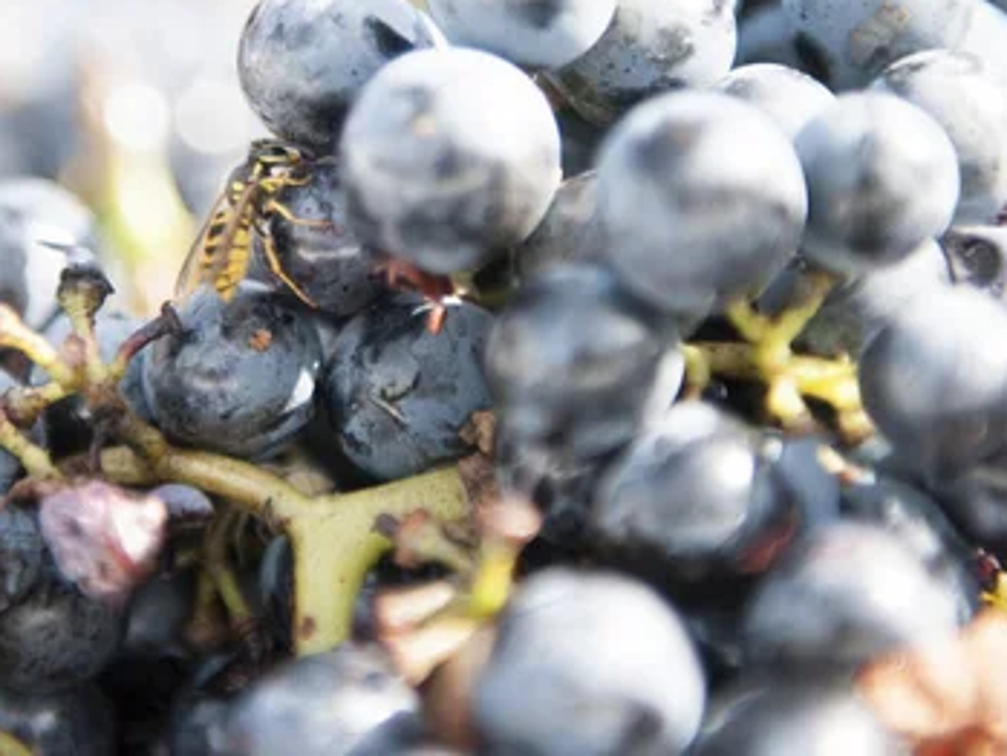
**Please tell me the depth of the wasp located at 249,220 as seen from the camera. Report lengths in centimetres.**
16.7cm

